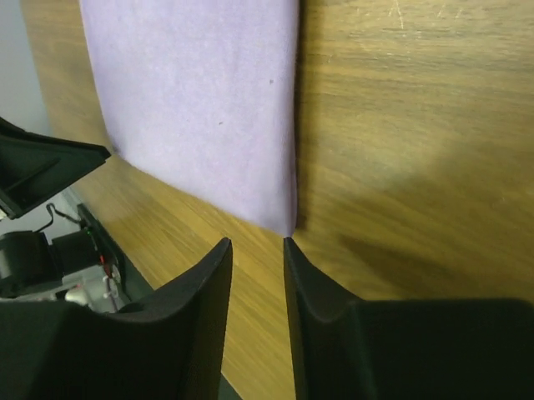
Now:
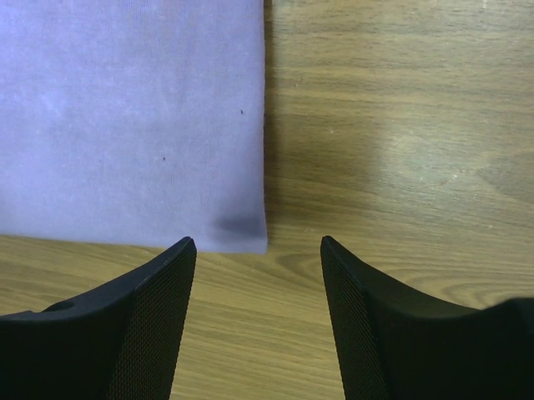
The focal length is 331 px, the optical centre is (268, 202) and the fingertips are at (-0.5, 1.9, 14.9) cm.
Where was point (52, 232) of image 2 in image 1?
[163, 175]
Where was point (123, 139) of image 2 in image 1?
[200, 104]
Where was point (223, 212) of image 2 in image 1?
[256, 182]
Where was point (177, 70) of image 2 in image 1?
[233, 42]
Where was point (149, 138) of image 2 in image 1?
[214, 104]
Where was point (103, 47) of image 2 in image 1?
[193, 26]
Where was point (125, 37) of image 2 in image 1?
[205, 16]
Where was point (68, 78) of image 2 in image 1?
[177, 53]
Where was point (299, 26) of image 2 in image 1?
out of view
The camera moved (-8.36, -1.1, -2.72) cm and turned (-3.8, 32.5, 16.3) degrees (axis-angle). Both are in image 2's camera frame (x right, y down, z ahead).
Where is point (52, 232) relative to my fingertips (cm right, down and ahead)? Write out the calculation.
Match in image 1: (163, 175)
Lens distortion: small
Corrected for the turn = (163, 175) rotated by (3.8, -32.5, -16.3) degrees = (-137, 216)
Shift in x = -137 − 52 = -189 px
Pixels from centre = -137 − 268 = -405 px
Depth = (focal length × move right − pixels from centre × move ahead) ÷ shift = (331 × (-8.36) − (-405) × (-2.72)) ÷ (-189) = (-2767.16 − 1101.6) ÷ (-189) = -3868.76 ÷ (-189) = 20.5 cm
Right of the camera = (x − centre x) × depth ÷ focal length = (52 − 268) × 20.5 ÷ 331 = -13.4 cm
Down from the camera = (y − centre y) × depth ÷ focal length = (232 − 202) × 20.5 ÷ 331 = 1.9 cm
From the fingertips = (right, down, depth) − fingertips = (-13.4, 1.9, 20.5) − (-0.5, 1.9, 14.9) = (-12.9, 0.0, 5.6) cm
If I closed now, would that point be between the fingertips? no
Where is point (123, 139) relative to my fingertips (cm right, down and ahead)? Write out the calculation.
Match in image 1: (200, 104)
Lens distortion: small
Corrected for the turn = (200, 104) rotated by (3.8, -32.5, -16.3) degrees = (-103, 102)
Shift in x = -103 − 123 = -226 px
Pixels from centre = -103 − 268 = -371 px
Depth = (focal length × move right − pixels from centre × move ahead) ÷ shift = (331 × (-8.36) − (-371) × (-2.72)) ÷ (-226) = (-2767.16 − 1009.12) ÷ (-226) = -3776.28 ÷ (-226) = 16.7 cm
Right of the camera = (x − centre x) × depth ÷ focal length = (123 − 268) × 16.7 ÷ 331 = -7.3 cm
Down from the camera = (y − centre y) × depth ÷ focal length = (139 − 202) × 16.7 ÷ 331 = -3.2 cm
From the fingertips = (right, down, depth) − fingertips = (-7.3, -3.2, 16.7) − (-0.5, 1.9, 14.9) = (-6.8, -5.1, 1.8) cm
If I closed now, would that point be between the fingertips? no
